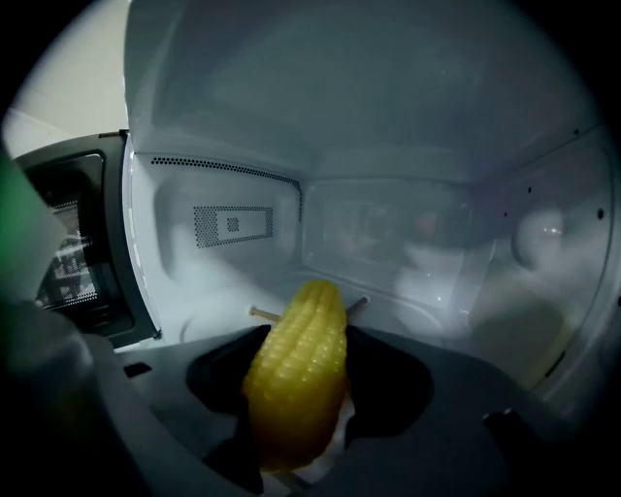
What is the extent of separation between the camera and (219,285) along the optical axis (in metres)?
0.191

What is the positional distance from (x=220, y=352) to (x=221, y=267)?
0.155 m

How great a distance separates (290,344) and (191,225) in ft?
0.564

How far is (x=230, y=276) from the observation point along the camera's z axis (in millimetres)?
207

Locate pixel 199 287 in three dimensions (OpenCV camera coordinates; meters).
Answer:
(-0.145, 0.045, 0.164)

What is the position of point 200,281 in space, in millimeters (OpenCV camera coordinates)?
(-144, 37, 166)

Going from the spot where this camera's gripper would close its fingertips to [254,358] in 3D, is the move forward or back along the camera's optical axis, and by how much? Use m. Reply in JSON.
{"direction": "back", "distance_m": 0.031}

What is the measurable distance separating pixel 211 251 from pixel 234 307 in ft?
0.269

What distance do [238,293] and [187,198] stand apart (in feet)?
0.471

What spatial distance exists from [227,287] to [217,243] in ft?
0.222

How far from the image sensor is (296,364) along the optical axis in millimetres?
70

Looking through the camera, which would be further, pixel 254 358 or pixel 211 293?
pixel 211 293

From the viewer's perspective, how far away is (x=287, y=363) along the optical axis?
0.231 feet

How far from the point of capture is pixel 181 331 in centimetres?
12.6

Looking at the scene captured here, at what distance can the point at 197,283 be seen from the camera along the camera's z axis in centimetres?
16.2

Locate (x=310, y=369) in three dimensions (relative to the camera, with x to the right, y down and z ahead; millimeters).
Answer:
(1, 65, 70)

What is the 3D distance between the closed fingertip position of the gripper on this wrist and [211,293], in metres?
0.148

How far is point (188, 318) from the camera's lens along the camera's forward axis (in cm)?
13.9

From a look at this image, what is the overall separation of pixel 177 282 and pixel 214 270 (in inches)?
2.21

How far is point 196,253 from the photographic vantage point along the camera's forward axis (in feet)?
0.527

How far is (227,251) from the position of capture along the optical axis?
0.202m
